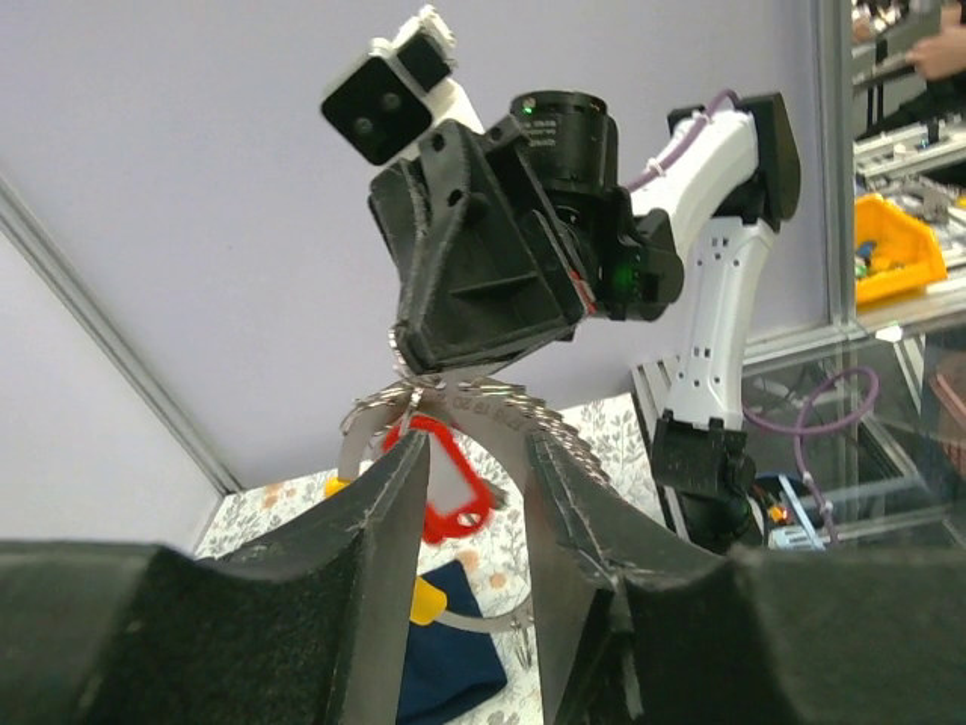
Would you say the red tag at (443, 482) is less than 0.08 meters from the gripper's fingertips? (Y/N) Answer: Y
